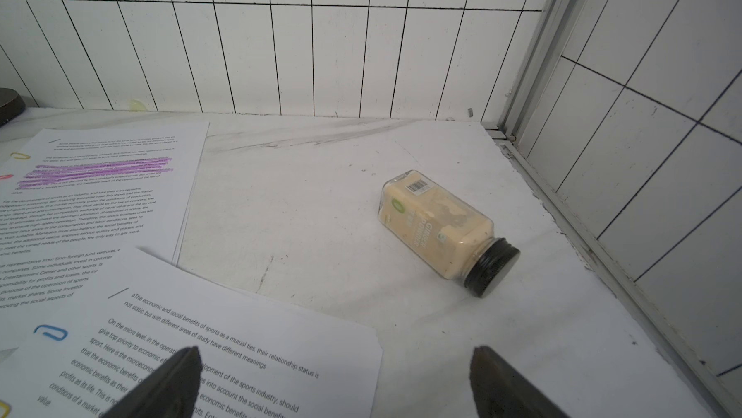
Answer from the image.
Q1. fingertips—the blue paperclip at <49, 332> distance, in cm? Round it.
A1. approximately 21 centimeters

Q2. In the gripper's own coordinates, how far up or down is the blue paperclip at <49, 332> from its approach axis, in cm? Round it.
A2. 7 centimeters down

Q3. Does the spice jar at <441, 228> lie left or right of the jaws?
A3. right

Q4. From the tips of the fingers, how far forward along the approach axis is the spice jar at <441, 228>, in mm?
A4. approximately 113 millimeters

